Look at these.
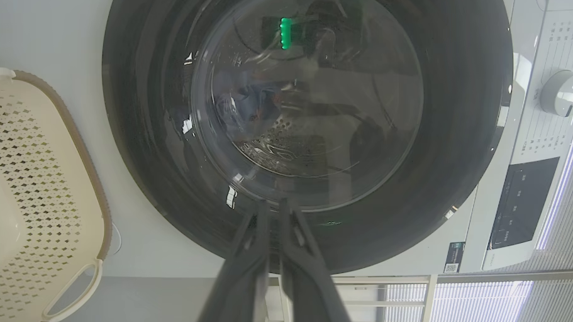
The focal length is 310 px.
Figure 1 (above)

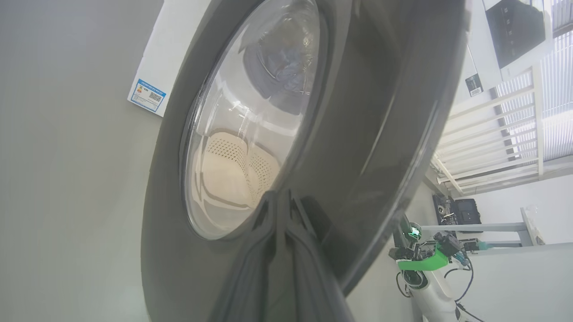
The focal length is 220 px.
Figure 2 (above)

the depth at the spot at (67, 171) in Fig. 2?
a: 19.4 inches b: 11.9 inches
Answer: a: 19.4 inches
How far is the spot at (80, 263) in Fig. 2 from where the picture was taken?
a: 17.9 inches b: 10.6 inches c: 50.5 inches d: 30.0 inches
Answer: a: 17.9 inches
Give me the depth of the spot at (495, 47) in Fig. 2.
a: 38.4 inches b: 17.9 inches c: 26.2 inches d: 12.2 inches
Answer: b: 17.9 inches
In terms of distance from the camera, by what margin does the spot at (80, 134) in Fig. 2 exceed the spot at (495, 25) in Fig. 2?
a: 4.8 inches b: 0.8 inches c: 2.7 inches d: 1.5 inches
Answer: a: 4.8 inches
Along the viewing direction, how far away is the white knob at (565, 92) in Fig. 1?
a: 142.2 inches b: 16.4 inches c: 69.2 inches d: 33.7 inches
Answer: b: 16.4 inches
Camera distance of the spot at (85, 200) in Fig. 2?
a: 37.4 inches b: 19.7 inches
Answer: b: 19.7 inches
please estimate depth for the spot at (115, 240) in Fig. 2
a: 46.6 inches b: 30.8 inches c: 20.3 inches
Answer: c: 20.3 inches
